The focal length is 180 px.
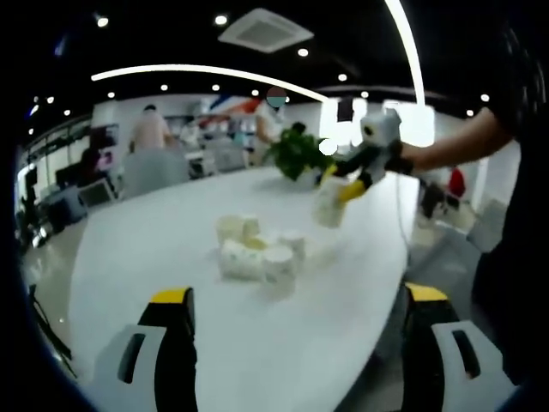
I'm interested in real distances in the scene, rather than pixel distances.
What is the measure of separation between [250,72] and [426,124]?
4759 mm

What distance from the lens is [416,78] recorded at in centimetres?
210.4

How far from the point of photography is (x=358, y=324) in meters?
0.25

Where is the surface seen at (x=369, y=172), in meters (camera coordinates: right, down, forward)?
(0.133, -0.069, 0.297)

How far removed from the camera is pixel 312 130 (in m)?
5.42

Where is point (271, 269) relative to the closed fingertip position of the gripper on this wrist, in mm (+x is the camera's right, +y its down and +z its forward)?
(-33, 43, 158)

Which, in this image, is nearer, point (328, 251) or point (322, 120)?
point (328, 251)

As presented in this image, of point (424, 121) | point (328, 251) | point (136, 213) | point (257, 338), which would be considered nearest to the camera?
point (257, 338)

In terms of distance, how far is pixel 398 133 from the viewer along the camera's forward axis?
0.915 ft

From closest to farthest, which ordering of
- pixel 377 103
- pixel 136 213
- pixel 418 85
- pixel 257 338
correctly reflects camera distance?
pixel 257 338 < pixel 136 213 < pixel 418 85 < pixel 377 103

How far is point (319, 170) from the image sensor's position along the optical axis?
88.8 centimetres

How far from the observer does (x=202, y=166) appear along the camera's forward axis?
8.100 feet

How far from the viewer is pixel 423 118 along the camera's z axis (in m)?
3.53

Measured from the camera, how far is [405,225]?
593 mm

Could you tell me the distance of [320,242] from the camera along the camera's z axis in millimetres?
486

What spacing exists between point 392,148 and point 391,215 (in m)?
0.46

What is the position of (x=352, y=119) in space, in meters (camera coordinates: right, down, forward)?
(0.710, -1.091, 1.903)

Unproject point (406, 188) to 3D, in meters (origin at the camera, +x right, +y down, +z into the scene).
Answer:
(0.830, -0.168, 1.156)

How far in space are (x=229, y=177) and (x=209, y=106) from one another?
4411mm

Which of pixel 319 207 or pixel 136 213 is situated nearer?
pixel 319 207

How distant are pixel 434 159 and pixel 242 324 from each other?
1.542 ft

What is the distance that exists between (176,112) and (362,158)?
513.3 centimetres

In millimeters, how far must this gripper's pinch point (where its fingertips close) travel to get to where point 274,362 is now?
171

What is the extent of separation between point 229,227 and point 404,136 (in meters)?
5.22

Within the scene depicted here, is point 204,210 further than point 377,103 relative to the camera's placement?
No

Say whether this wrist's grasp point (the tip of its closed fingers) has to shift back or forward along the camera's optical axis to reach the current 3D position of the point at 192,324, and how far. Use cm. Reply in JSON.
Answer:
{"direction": "back", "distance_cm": 4.9}

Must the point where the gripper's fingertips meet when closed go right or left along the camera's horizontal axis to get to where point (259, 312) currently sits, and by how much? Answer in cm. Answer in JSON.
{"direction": "left", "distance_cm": 5.5}
